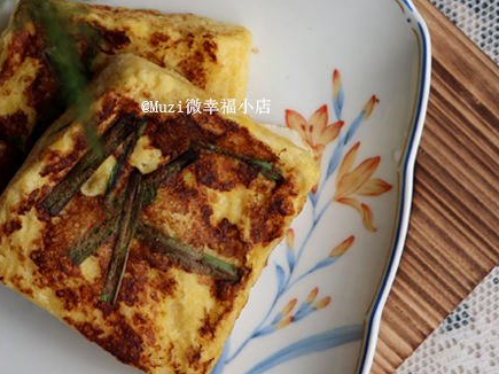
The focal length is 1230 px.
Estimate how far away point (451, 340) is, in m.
0.398
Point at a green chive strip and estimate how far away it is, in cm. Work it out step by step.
Position in the image: (122, 240)
Edge pixels: (108, 302), (137, 171)
Size in the image = √((137 - 108)² + (302 - 171)²) = 134 px
True size ≈ 3.8 cm
Distance from the camera = focal length · true size / size in the image = 1230 · 3.8 / 134 = 34.9 cm
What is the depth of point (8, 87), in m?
0.356
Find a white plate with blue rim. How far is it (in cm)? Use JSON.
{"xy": [294, 80], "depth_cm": 37.5}
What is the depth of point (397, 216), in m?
0.368
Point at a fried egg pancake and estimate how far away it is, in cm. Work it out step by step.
Position in the image: (162, 219)
Edge pixels: (24, 295), (282, 137)
Size in the image = √((282 - 24)² + (295 - 137)²) = 303 px
True size ≈ 8.6 cm
Distance from the camera = focal length · true size / size in the image = 1230 · 8.6 / 303 = 34.9 cm
